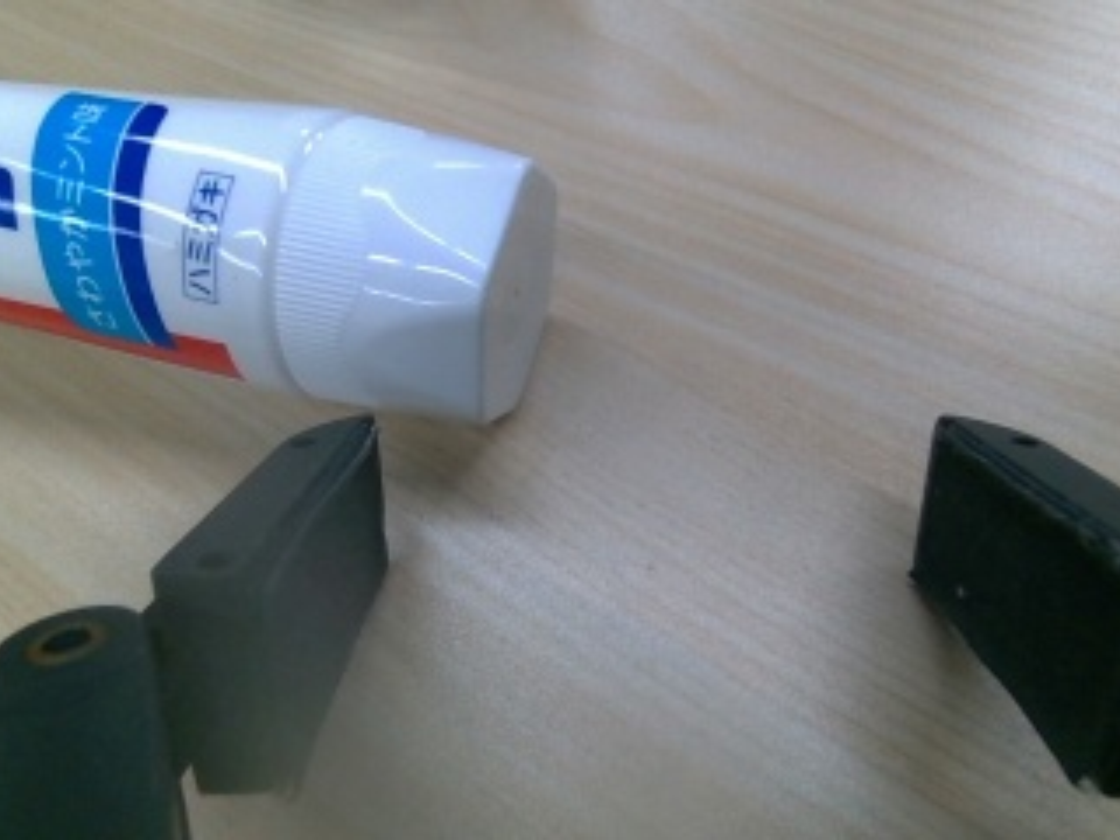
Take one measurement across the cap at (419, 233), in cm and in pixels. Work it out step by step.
Actual size ~ 3.3 cm
Edges: (385, 406), (439, 139)
Apparent size = sqrt((439 - 385)**2 + (406 - 139)**2) = 272 px
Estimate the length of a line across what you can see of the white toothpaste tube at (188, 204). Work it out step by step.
Actual size ~ 3.2 cm
Edges: (156, 355), (210, 102)
Apparent size = sqrt((210 - 156)**2 + (355 - 102)**2) = 259 px
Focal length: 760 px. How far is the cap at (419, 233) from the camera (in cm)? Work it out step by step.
Distance from the camera = focal length * actual size / apparent size = 760 * 3.3 / 272 = 9.2 cm
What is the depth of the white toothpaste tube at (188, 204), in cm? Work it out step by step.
Distance from the camera = focal length * actual size / apparent size = 760 * 3.2 / 259 = 9.4 cm
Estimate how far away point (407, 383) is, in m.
0.093
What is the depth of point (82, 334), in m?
0.097
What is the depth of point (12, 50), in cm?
16.3
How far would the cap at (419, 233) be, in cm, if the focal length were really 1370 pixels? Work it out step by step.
Distance from the camera = focal length * actual size / apparent size = 1370 * 3.3 / 272 = 16.6 cm
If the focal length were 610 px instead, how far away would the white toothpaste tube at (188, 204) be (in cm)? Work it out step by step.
Distance from the camera = focal length * actual size / apparent size = 610 * 3.2 / 259 = 7.5 cm
